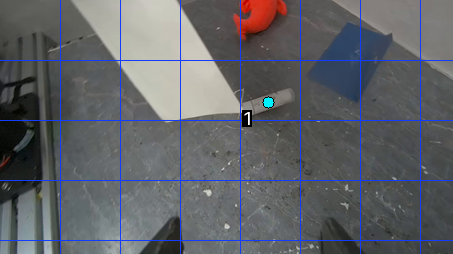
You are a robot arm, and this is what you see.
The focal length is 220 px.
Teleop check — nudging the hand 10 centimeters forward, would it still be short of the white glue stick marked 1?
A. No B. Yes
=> B. Yes
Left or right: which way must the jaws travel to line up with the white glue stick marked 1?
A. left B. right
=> B. right
